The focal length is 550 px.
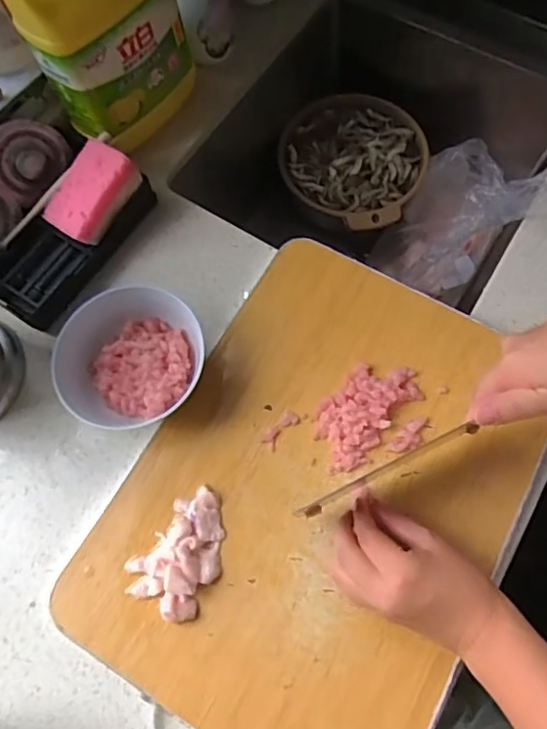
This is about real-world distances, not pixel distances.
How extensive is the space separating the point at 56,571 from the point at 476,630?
0.33 meters

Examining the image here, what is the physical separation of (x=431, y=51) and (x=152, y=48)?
16.78 inches

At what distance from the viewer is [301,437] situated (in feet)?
1.60

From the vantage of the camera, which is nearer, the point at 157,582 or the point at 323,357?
the point at 157,582

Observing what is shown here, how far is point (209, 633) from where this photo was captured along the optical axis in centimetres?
44.7

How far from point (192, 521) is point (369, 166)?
0.54 metres

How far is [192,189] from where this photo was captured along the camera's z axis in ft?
3.06

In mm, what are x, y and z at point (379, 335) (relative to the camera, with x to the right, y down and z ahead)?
(101, -29, 515)

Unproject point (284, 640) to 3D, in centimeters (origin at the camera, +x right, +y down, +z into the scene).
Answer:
(1.0, 21.0, 44.3)

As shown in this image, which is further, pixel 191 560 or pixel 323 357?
pixel 323 357

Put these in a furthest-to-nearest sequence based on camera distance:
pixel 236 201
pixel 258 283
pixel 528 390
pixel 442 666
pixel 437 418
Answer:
1. pixel 236 201
2. pixel 258 283
3. pixel 437 418
4. pixel 442 666
5. pixel 528 390

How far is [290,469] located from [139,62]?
408 mm

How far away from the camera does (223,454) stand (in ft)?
1.60

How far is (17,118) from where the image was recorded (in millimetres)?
542

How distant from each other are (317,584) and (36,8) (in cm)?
51.1

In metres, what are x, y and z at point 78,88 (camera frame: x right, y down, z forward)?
(-0.179, -0.255, 0.498)

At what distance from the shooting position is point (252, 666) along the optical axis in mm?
438

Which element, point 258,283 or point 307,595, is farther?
point 258,283

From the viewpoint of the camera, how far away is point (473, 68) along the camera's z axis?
0.74m

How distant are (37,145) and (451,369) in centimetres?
46.5

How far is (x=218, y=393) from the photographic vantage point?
50.2cm

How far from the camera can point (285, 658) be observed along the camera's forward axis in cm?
43.9

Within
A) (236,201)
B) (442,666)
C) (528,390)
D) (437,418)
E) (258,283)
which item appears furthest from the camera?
(236,201)
